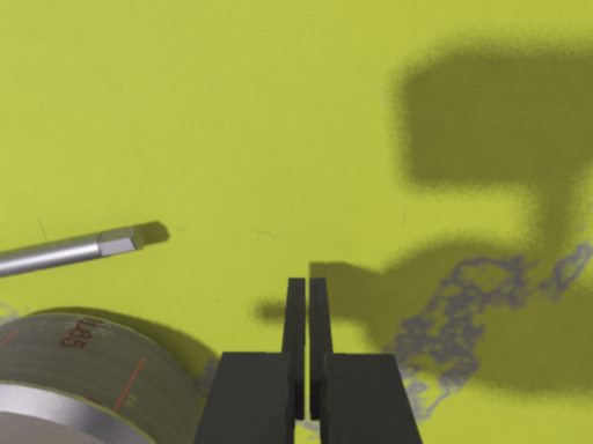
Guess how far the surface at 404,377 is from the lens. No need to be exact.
12 cm
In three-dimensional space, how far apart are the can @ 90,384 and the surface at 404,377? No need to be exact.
11 cm
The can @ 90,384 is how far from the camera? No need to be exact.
8 cm
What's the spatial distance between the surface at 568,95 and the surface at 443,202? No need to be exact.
4 cm
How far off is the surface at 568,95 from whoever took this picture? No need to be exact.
8 cm
